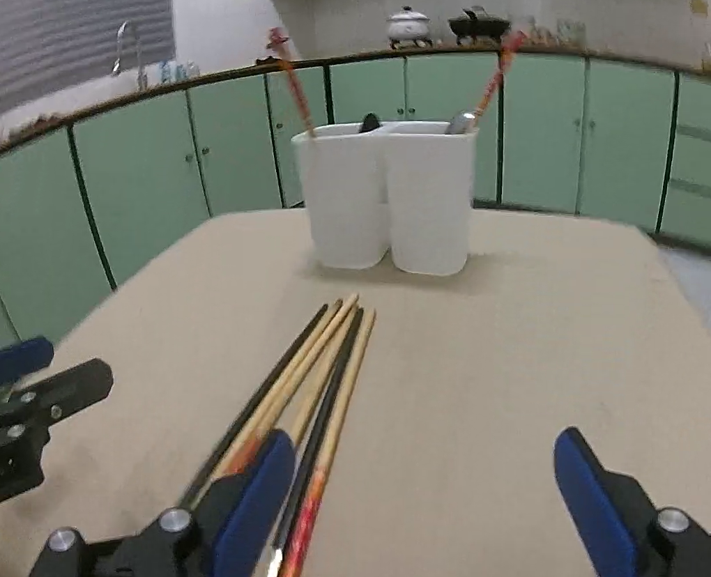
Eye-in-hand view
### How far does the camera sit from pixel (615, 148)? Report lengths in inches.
Maybe 56.7 inches.

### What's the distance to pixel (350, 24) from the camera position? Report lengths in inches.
The depth is 96.1 inches.

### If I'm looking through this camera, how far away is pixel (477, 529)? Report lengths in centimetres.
15.9 centimetres from the camera.

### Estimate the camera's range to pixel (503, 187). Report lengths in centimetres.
Roughly 184.4 centimetres.

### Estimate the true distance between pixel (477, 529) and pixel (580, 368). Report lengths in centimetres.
About 13.2 centimetres apart.

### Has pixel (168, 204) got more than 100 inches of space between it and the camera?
no

